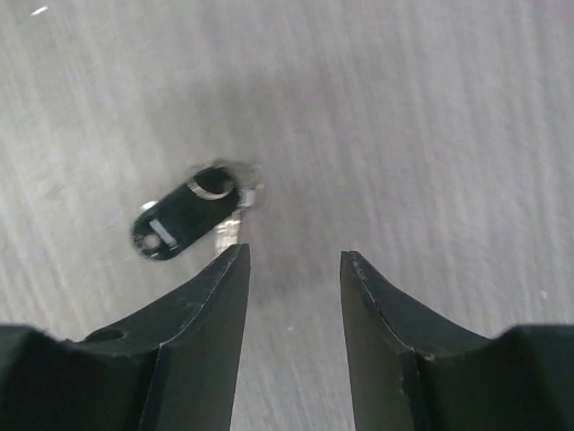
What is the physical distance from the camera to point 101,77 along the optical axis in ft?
0.54

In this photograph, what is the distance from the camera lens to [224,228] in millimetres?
184

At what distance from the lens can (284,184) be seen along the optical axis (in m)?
0.19

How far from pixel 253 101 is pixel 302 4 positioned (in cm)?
4.5

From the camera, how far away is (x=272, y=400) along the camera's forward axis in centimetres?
20.1

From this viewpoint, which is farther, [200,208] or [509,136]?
[509,136]

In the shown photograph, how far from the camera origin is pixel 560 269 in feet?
0.75

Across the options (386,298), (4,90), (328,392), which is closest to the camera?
(386,298)

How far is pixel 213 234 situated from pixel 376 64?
0.335ft

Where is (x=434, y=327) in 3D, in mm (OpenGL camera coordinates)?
(27, -21, -80)

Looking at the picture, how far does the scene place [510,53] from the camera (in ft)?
0.66

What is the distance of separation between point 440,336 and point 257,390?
14.4 centimetres

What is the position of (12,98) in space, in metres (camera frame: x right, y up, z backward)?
(-0.100, 0.043, -0.159)

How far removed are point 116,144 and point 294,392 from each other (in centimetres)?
13.4

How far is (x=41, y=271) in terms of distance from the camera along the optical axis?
0.17 meters

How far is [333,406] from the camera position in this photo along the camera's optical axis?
20.9 centimetres

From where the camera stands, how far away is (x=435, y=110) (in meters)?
0.20

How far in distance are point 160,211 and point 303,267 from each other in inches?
2.60

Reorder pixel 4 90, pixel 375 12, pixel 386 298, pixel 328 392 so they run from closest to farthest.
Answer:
pixel 386 298 → pixel 4 90 → pixel 375 12 → pixel 328 392

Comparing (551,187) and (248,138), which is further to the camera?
(551,187)

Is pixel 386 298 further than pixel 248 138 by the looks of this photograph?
No

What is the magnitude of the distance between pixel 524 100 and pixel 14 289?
240 millimetres

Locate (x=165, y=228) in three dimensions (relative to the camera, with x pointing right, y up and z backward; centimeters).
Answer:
(-4.9, -0.5, -17.7)
